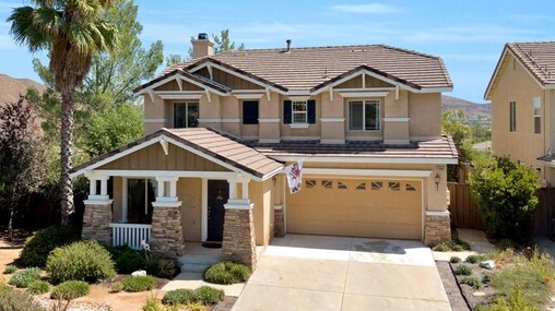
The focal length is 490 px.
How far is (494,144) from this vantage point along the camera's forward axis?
2839 centimetres

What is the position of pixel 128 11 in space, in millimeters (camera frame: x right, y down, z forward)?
(-8635, -8353, 27655)

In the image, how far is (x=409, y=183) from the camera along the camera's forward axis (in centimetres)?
1809

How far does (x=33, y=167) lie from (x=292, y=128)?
9967mm

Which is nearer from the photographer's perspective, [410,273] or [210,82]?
[410,273]

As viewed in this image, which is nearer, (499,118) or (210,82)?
(210,82)

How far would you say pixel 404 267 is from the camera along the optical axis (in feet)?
49.1

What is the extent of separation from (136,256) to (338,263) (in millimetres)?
6197

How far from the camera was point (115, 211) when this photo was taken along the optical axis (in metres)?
17.4

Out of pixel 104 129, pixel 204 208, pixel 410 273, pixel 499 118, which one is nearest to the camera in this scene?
pixel 410 273

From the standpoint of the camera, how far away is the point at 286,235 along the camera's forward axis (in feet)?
61.5

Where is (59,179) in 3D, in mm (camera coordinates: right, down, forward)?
(-8658, 957, 18879)

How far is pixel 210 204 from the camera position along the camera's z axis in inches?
680

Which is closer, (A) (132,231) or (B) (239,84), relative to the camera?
(A) (132,231)

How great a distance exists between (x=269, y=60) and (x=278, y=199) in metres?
7.31

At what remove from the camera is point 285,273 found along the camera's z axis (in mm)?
14247

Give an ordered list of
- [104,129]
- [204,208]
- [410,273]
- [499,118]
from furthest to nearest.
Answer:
[499,118]
[104,129]
[204,208]
[410,273]

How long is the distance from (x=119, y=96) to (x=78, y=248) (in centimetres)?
1808

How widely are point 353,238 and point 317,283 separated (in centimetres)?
532

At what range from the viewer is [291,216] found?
19098mm

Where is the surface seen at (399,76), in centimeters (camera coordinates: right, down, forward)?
(482, -313, 1959)

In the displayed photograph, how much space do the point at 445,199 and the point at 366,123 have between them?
417 cm

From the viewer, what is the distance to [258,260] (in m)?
15.3
